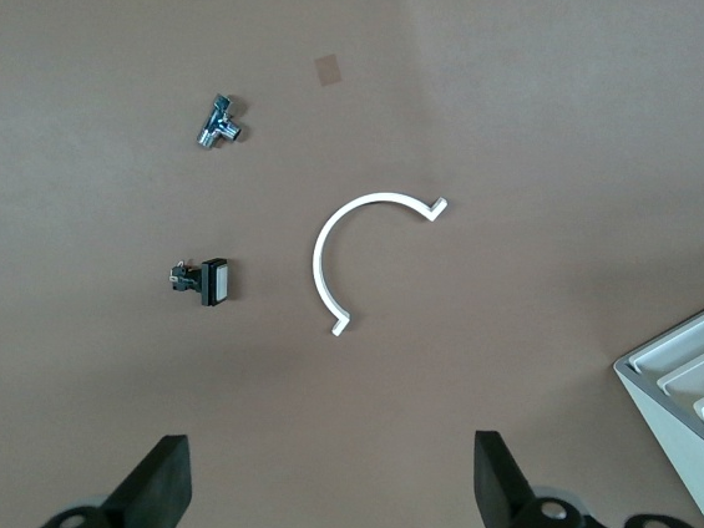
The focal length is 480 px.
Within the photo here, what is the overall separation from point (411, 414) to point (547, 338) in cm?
19.0

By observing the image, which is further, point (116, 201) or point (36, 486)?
point (36, 486)

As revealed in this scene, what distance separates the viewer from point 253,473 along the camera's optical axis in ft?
2.043

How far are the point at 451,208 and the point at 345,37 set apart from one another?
22.1cm

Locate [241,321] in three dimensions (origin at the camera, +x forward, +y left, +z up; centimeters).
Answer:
(58.6, 13.3, -7.0)

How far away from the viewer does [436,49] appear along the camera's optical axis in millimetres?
520

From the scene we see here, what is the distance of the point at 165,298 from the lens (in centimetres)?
58.4

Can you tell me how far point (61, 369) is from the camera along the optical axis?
606mm

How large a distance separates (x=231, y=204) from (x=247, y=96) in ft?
0.402

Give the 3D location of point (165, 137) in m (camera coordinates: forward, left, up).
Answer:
(0.549, 0.211, 0.143)

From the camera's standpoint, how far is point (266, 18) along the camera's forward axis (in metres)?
0.522

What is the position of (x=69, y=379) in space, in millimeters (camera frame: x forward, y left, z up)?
(608, 352, -144)

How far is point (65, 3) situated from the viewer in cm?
52.7

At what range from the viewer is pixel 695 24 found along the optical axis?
505 mm

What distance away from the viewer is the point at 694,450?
46.5cm

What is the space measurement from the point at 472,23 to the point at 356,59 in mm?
131

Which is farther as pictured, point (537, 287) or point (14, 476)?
point (14, 476)

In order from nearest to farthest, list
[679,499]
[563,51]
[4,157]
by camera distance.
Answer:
[563,51], [4,157], [679,499]

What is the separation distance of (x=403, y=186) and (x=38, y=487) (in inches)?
23.96

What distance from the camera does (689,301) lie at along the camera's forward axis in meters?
0.560

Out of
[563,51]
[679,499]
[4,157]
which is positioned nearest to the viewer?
[563,51]

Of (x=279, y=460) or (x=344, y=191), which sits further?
(x=279, y=460)

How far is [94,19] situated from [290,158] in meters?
0.260
